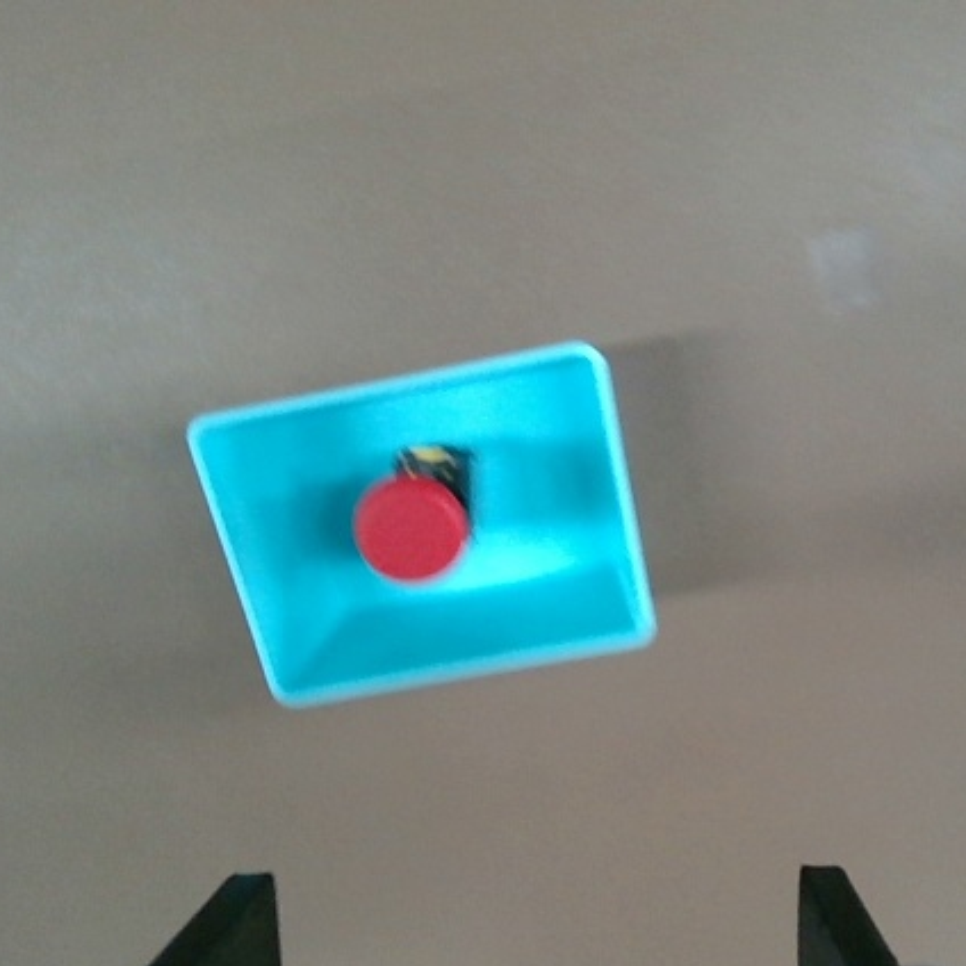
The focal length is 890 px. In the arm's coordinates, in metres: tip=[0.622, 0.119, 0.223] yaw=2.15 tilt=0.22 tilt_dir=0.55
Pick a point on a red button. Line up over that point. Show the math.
Red button: pixel (413, 529)
Spot straight below the gripper: (577, 539)
Gap right in the picture ≈ -0.052 m
Gap up in the picture ≈ 0.028 m
Picture right, in the arm's axes = (cos(yaw), sin(yaw)) = (cos(2.15), sin(2.15)) = (-0.547, 0.837)
Picture up, in the arm's axes = (-sin(yaw), cos(yaw)) = (-0.837, -0.547)
Move = gap right · picture right + gap up · picture up = -0.052 · (-0.547, 0.837) + 0.028 · (-0.837, -0.547) = (0.005, -0.059) m
New position = tip + move = (0.622, 0.119) + (0.005, -0.059) = (0.627, 0.060) m
Distance to move = √(0.005² + (-0.059)²) = 0.059 m
Lined up to begin with (within 0.02 m)? 0.059 ≥ 0.02, so no
